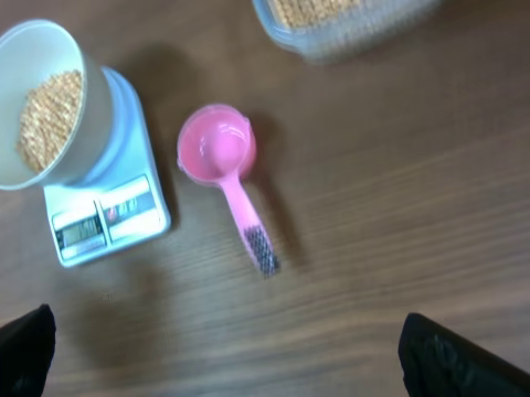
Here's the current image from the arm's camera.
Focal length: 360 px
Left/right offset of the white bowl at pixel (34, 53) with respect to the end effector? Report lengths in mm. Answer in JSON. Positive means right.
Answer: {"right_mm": -212}
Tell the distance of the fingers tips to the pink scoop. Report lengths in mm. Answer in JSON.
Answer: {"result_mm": 279}
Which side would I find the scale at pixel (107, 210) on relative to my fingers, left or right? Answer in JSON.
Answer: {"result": "left"}
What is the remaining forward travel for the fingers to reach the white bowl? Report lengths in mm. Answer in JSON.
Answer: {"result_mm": 342}
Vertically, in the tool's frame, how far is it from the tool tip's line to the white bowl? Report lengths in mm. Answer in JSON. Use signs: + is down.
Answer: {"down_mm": -54}
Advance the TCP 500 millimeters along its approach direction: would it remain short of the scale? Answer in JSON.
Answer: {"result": false}
